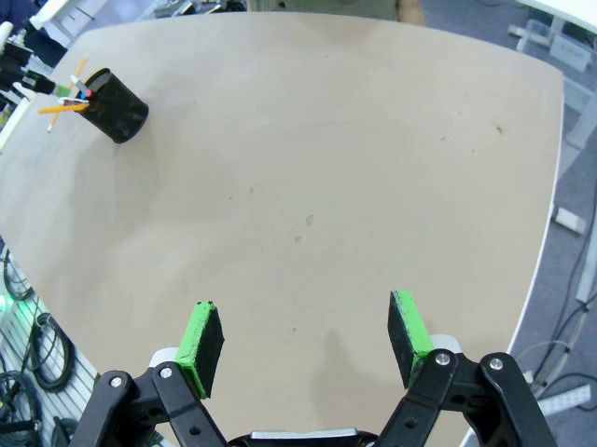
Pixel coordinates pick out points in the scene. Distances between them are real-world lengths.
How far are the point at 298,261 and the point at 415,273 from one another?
0.112 metres

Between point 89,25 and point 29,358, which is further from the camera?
point 89,25

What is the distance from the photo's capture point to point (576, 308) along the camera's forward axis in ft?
2.881

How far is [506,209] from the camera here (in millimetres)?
281

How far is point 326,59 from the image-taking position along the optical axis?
0.404 m

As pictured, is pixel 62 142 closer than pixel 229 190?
No

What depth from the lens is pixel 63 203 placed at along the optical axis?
0.481m

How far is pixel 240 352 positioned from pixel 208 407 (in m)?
0.071

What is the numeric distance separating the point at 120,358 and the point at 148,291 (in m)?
0.095

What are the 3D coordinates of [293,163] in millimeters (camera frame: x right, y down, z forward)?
(-6, -73, 365)

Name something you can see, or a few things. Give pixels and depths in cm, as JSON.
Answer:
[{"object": "holder", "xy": [115, 109], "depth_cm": 42.1}]

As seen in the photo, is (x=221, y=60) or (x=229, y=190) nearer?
(x=229, y=190)

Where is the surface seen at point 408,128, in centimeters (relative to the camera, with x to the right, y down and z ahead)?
(11.6, -10.8, 33.8)

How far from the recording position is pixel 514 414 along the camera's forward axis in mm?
66

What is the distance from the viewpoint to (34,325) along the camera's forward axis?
58.9 cm

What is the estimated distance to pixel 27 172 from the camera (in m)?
0.576

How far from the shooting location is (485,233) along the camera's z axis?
281mm

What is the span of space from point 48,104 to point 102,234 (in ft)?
1.804
